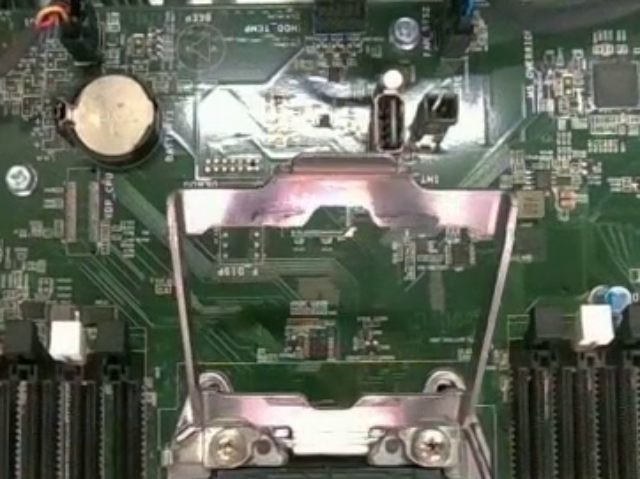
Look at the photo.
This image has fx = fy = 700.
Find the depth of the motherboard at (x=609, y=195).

Somewhere near 0.175 metres.

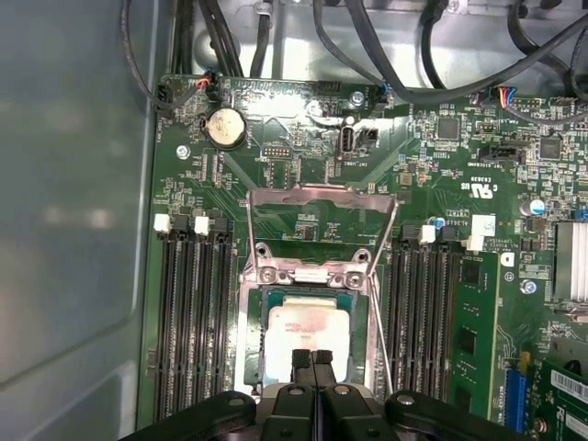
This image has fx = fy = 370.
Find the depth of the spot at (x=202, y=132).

Somewhere near 0.200 metres.

